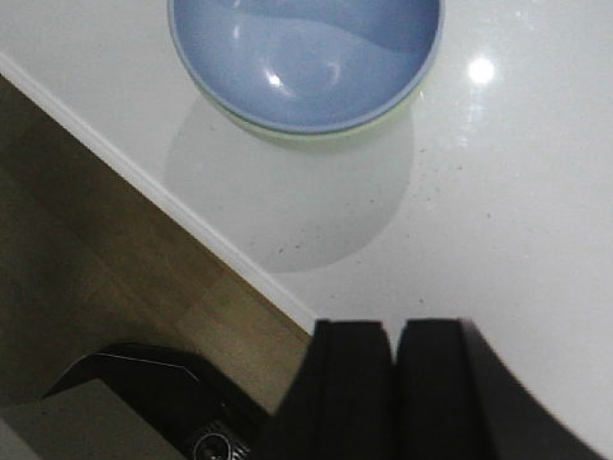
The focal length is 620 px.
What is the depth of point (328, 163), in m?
0.362
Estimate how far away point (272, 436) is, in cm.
8.2
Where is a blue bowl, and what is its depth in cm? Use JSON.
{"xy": [306, 10], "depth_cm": 36.8}
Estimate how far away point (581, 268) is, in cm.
34.2
